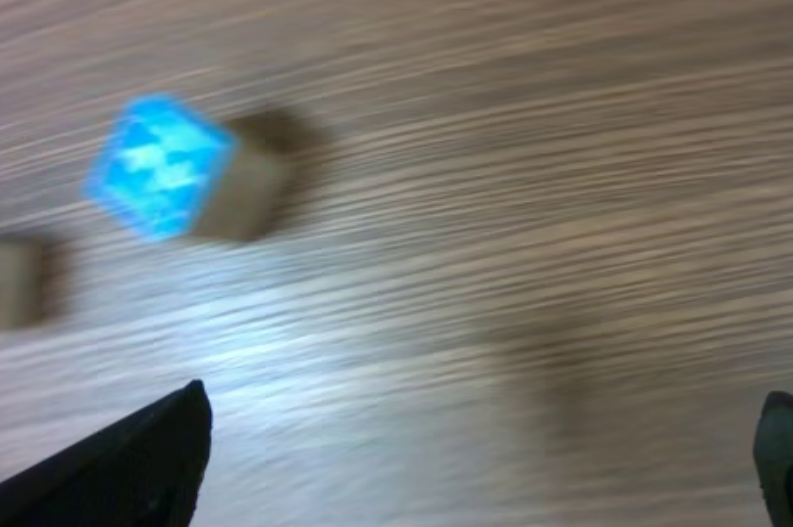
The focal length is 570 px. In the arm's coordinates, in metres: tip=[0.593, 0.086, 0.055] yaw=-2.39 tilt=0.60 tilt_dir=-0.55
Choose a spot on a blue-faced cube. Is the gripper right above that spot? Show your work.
Blue-faced cube: at (187, 180)
Where the gripper would land: (523, 372)
Gap right in the picture ≈ -0.080 m
Gap up in the picture ≈ 0.049 m
Picture right, in the arm's axes = (cos(yaw), sin(yaw)) = (cos(-2.39), sin(-2.39)) = (-0.731, -0.683)
Picture up, in the arm's axes = (-sin(yaw), cos(yaw)) = (0.683, -0.731)
Move = gap right * picture right + gap up * picture up = -0.080 * (-0.731, -0.683) + 0.049 * (0.683, -0.731) = (0.092, 0.019) m
Target = tip + move = (0.593, 0.086) + (0.092, 0.019) = (0.685, 0.105) m
Distance to move = sqrt(0.092^2 + 0.019^2) = 0.094 m
Lined up (within 0.02 m)? 0.094 >= 0.02, so no
